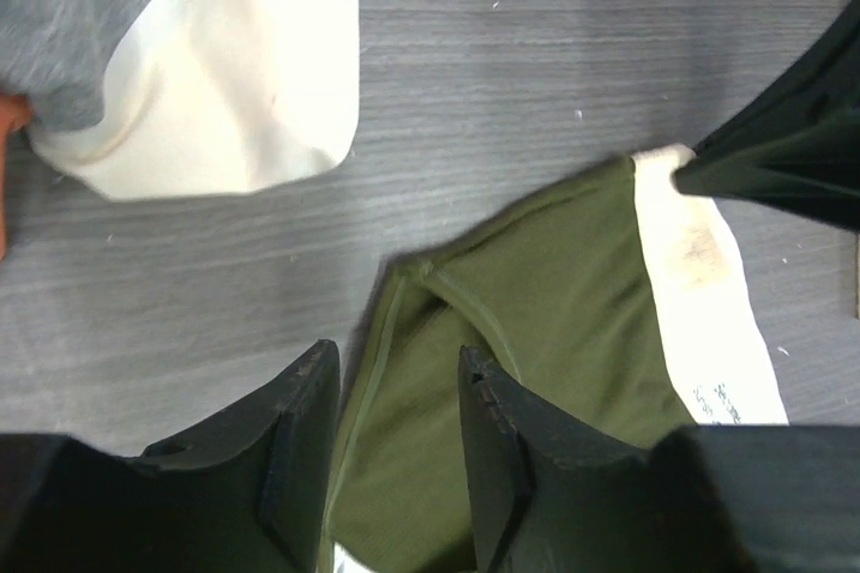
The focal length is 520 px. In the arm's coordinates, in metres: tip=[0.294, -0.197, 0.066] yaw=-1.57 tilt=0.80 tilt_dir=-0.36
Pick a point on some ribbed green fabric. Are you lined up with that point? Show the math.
Ribbed green fabric: at (530, 290)
Spot straight below the gripper: (354, 321)
Error right in the image ≈ 0.074 m
Error up in the image ≈ 0.009 m
Image right, in the arm's axes = (cos(yaw), sin(yaw)) = (cos(-1.57), sin(-1.57)) = (0.001, -1.000)
Image up, in the arm's axes = (-sin(yaw), cos(yaw)) = (1.000, 0.001)
Move = error right × image right + error up × image up = 0.074 × (0.001, -1.000) + 0.009 × (1.000, 0.001) = (0.009, -0.074) m
New position = tip + move = (0.294, -0.197) + (0.009, -0.074) = (0.303, -0.271) m
Distance to move = √(0.009² + (-0.074)²) = 0.075 m
Lined up (within 0.02 m)? 0.075 ≥ 0.02, so no
